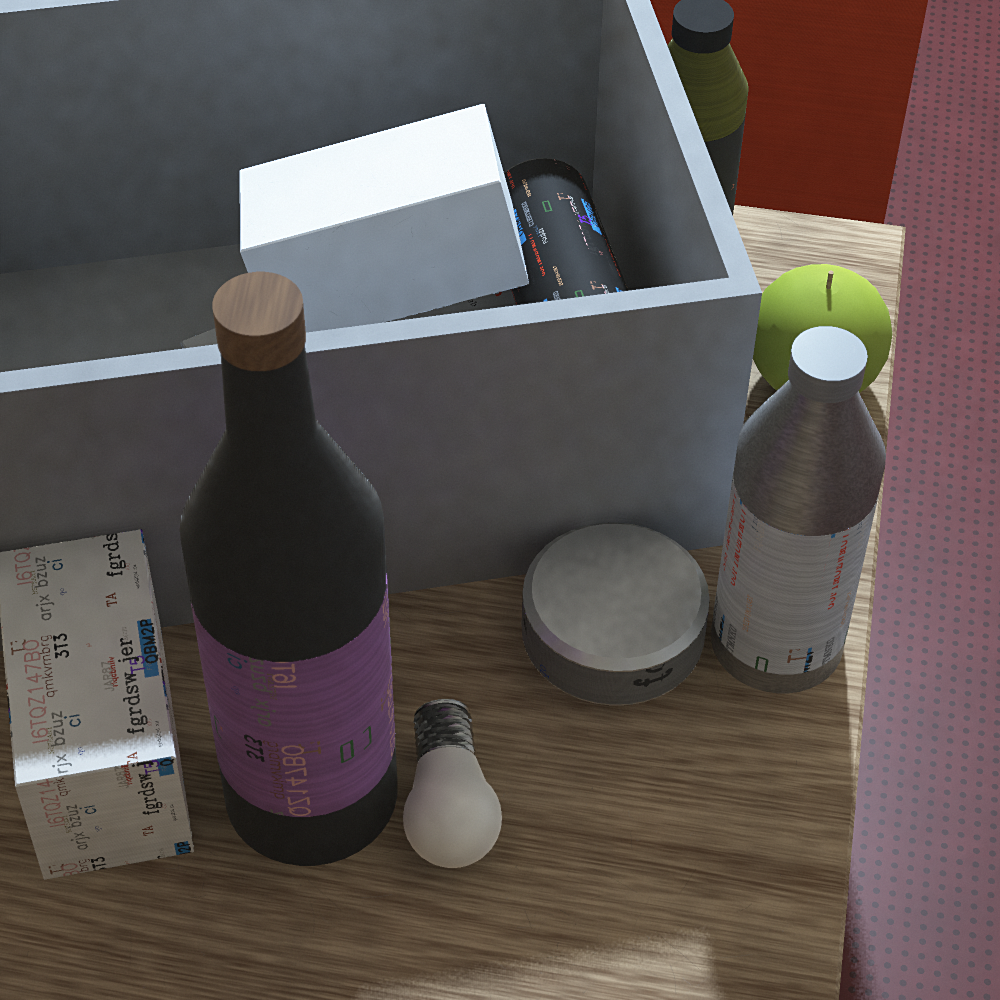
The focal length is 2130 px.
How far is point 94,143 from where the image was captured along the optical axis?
3.556 ft

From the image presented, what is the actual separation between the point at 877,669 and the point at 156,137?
111.3 cm

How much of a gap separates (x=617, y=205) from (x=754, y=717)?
29.9cm

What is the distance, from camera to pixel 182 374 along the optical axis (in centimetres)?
86.8

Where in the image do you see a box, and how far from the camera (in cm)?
(386, 222), 96.0 cm

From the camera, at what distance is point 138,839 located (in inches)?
35.34

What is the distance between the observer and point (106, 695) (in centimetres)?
87.7

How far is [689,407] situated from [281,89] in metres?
0.291

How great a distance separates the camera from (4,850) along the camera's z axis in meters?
0.915

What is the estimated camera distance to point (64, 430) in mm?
880

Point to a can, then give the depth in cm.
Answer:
[614, 613], 95.6 cm

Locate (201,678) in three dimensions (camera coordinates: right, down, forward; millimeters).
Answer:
(-137, 82, 974)

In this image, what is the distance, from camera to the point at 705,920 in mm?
897

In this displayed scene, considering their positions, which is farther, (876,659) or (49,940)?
(876,659)

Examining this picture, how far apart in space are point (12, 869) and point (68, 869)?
2.6 cm

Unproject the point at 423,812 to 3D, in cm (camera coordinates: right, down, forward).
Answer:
(-3.2, 13.0, 88.7)

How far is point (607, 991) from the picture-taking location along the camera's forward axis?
2.872 ft

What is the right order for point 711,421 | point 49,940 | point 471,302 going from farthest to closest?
point 471,302 > point 711,421 > point 49,940

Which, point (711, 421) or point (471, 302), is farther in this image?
point (471, 302)
